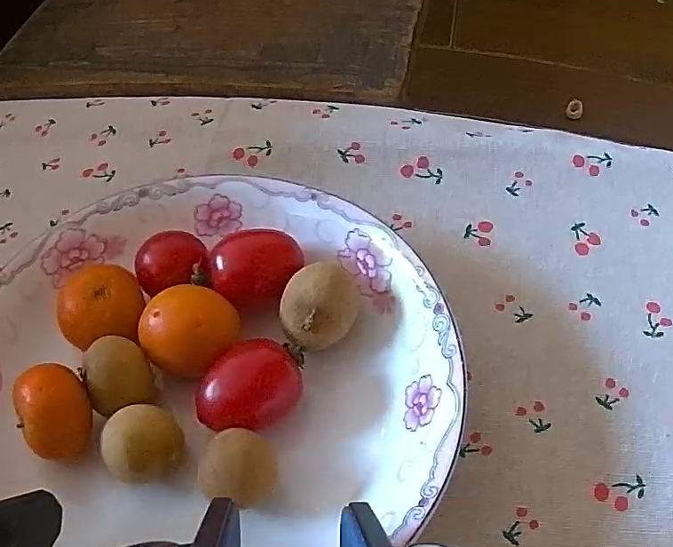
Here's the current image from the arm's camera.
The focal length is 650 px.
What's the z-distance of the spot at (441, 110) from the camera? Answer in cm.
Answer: 70.8 cm
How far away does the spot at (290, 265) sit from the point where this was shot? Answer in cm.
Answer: 24.0 cm
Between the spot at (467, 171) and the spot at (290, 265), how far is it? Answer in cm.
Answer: 10.6 cm
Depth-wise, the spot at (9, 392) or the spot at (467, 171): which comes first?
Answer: the spot at (9, 392)
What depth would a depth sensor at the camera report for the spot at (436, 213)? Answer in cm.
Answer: 28.8 cm
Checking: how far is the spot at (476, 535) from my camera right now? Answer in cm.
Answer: 20.0 cm
